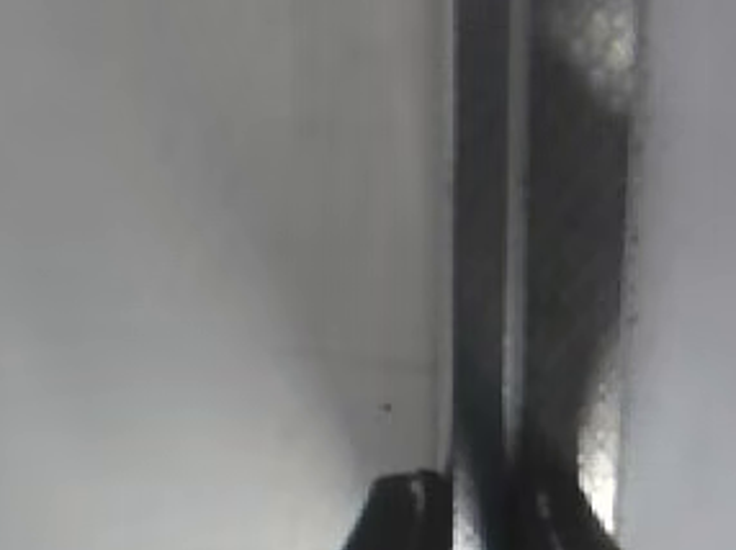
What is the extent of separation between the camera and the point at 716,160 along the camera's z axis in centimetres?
11.1

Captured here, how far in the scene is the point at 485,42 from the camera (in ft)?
0.35

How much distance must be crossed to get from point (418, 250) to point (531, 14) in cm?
2.4

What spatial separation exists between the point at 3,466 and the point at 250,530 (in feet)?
0.08

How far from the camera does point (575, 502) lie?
0.11 meters

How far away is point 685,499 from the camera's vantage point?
0.406ft

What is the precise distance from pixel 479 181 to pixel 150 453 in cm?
4.3

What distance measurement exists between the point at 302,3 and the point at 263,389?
0.123ft

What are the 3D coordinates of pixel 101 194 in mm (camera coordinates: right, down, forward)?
(-24, -7, 115)

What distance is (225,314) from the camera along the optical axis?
4.70 inches

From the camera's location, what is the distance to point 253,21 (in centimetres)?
10.9

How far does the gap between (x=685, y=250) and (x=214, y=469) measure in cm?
5.0

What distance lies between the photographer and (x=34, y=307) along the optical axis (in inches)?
4.71

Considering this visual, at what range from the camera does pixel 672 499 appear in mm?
124

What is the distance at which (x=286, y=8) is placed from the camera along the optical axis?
4.25 inches

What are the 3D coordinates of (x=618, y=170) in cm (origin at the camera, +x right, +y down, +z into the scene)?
(2.2, -0.9, 11.1)

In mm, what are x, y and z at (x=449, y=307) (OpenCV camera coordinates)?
(8, 3, 117)

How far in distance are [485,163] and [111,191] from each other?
34 millimetres
